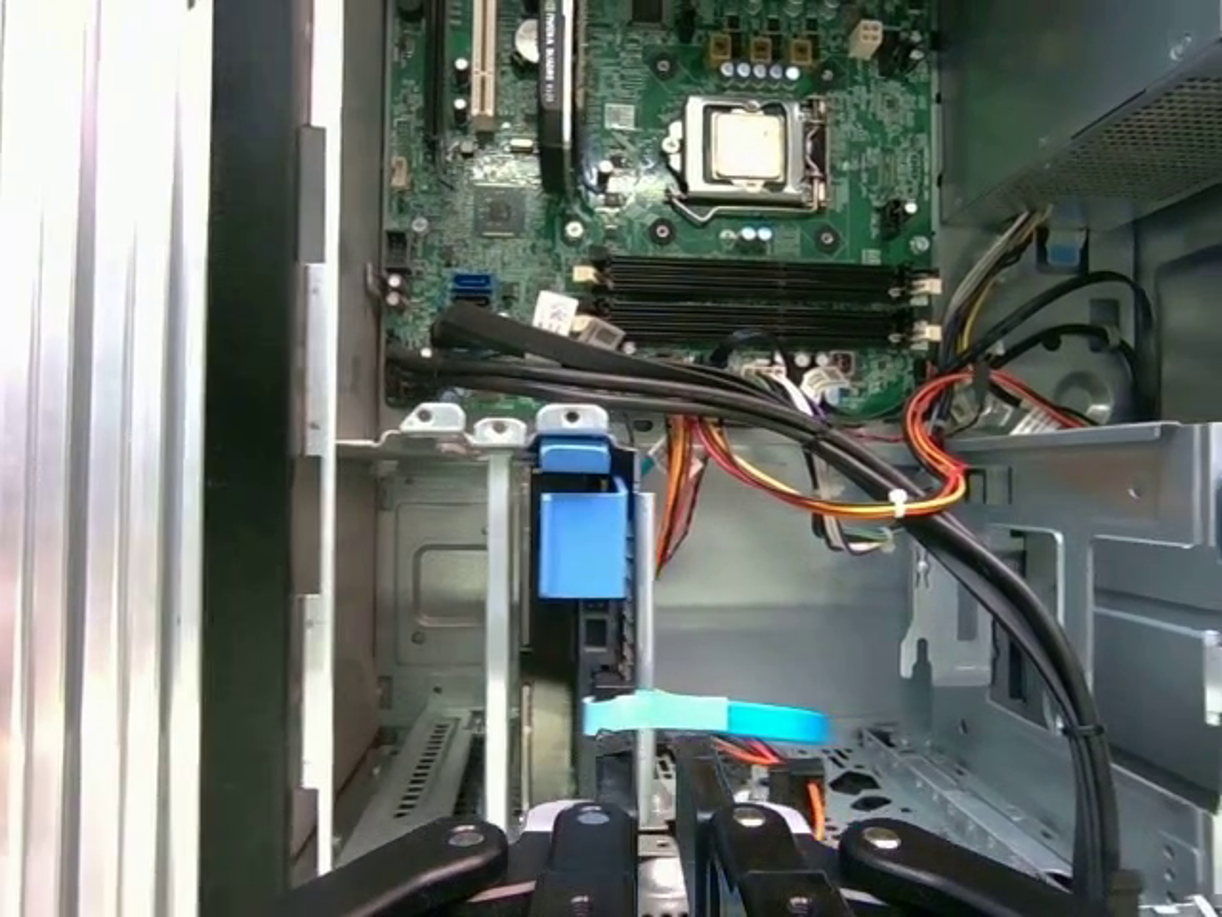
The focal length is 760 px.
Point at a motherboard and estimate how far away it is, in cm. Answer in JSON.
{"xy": [652, 176], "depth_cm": 33.5}
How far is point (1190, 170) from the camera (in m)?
0.293
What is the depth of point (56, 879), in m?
0.327
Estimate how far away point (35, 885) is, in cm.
32.6
